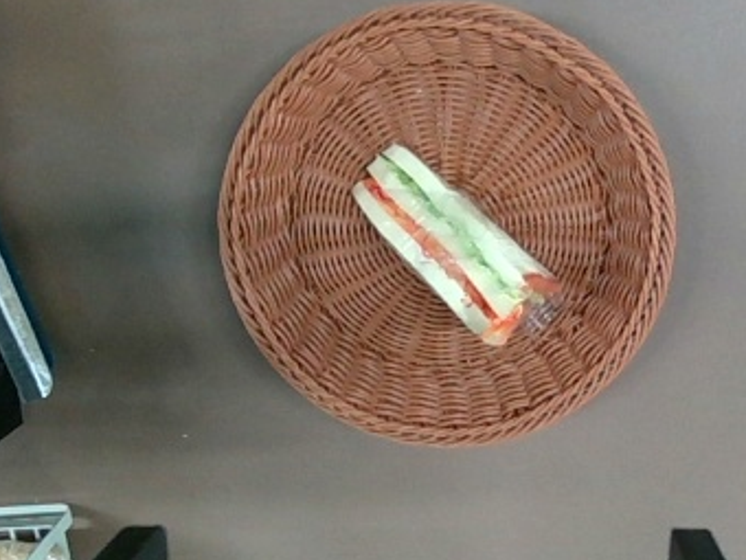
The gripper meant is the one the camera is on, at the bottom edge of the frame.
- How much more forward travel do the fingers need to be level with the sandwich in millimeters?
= 351
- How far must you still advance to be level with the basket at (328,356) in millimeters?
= 422
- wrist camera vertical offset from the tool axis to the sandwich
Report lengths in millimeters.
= 7 up
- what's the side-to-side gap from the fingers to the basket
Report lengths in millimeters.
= 97 to the left
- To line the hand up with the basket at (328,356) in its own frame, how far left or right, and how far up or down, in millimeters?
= 97 to the left, 80 down
